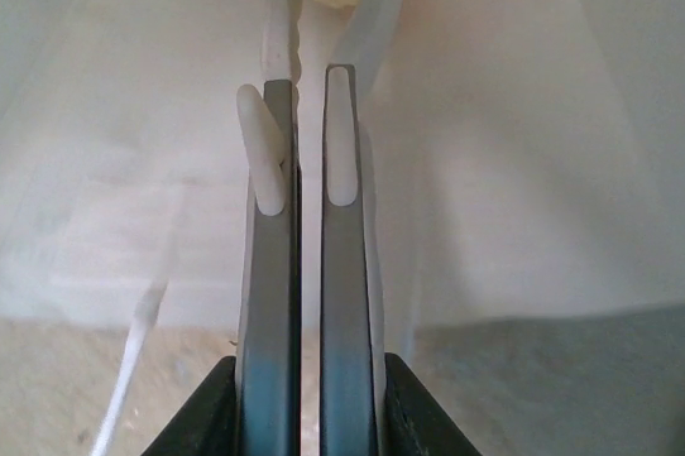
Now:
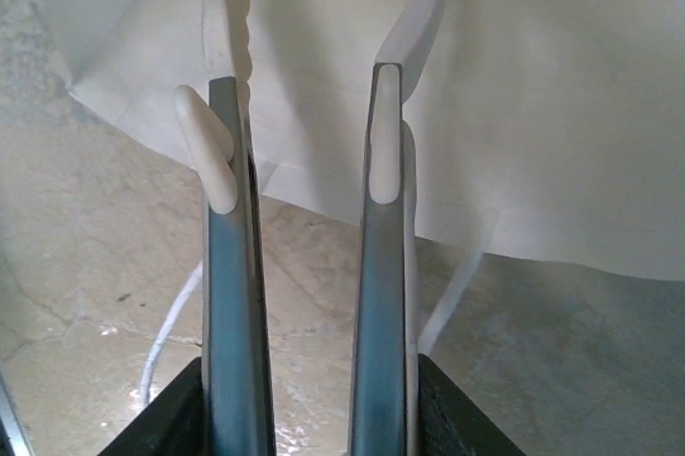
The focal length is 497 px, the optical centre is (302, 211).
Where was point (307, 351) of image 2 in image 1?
hidden
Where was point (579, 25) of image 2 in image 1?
[439, 52]
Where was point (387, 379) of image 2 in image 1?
moved
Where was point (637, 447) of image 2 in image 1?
[611, 439]
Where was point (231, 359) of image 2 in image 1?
moved
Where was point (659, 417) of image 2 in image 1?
[621, 402]
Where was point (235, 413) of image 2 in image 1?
moved
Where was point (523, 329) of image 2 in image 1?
[472, 353]
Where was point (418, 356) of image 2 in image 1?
on the gripper
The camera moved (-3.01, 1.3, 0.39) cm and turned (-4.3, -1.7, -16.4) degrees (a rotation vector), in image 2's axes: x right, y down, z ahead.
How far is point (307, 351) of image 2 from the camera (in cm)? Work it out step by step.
In image 1: hidden, so can't triangulate
Depth by eye: about 19.6 cm
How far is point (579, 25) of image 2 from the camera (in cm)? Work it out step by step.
In image 1: (439, 52)
Lens distortion: small
With the camera's turn undone = (439, 52) rotated by (4.3, 1.7, 16.4) degrees = (505, 58)
Shift in x = 505 - 579 = -74 px
Pixels from centre = 505 - 302 = 203 px
Depth = (focal length * move right - pixels from centre * move ahead) / shift = (497 * (-3.01) - 203 * 0.39) / (-74) = (-1495.97 - 79.17) / (-74) = -1575.14 / (-74) = 21.3 cm
